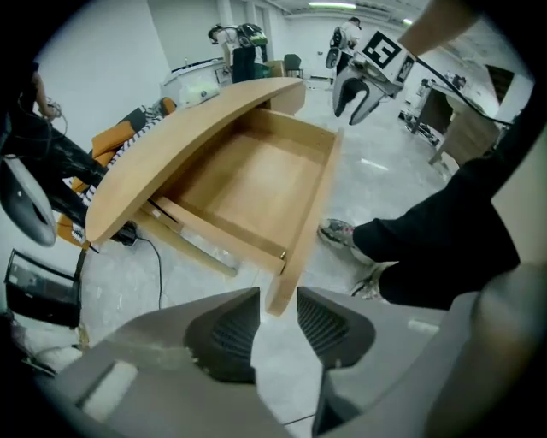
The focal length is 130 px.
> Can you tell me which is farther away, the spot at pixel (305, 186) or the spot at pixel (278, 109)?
The spot at pixel (278, 109).
